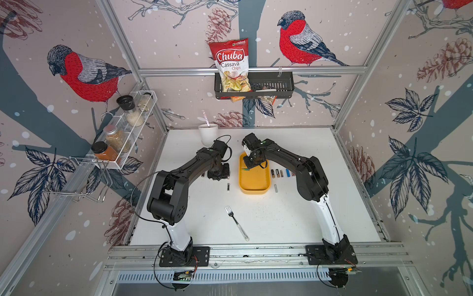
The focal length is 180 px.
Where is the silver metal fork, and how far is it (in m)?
(229, 212), 0.868 m
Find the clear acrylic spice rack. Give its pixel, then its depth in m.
(133, 111), 0.771 m
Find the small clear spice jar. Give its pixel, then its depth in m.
(145, 99), 0.884 m
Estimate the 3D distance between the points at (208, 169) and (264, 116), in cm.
69.9
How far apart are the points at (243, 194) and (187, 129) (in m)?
0.622
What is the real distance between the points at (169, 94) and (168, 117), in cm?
18.1
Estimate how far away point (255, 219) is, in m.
0.851
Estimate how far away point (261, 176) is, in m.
0.987
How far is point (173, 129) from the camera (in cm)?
126.4
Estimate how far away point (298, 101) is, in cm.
116.4
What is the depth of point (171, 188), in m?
0.536
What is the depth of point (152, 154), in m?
1.154
